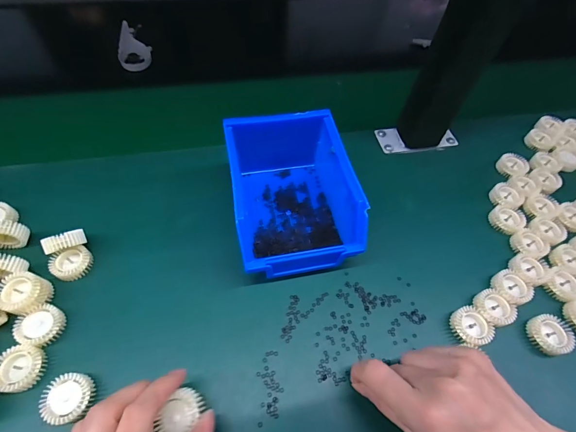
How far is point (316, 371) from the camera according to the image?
9.96 inches

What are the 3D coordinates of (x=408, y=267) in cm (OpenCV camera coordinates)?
(11.6, 5.0, 30.6)

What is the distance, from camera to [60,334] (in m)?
0.257

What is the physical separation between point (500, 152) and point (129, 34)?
1.790 feet

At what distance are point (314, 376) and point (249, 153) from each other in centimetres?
22.0

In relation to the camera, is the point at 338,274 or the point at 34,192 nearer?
the point at 338,274

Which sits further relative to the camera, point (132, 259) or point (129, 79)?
point (129, 79)

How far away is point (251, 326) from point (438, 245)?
0.201 m

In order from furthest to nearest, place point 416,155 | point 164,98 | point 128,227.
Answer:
point 164,98, point 416,155, point 128,227

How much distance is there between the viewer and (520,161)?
14.58 inches

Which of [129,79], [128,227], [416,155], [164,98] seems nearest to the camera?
[128,227]

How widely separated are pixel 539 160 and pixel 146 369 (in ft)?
1.553

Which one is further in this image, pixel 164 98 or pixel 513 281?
pixel 164 98

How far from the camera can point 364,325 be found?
0.273 m

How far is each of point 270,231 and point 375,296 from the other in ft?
0.379

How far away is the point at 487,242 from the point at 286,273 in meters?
0.214

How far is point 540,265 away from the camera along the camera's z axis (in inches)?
11.83

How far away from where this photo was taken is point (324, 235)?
31.2cm

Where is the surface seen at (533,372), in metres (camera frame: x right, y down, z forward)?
(0.208, 0.132, 0.268)

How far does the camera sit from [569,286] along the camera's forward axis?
0.968 ft

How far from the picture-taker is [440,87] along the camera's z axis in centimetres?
32.9

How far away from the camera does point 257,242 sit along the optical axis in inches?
12.03

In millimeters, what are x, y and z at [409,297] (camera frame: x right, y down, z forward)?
(111, 75, 289)
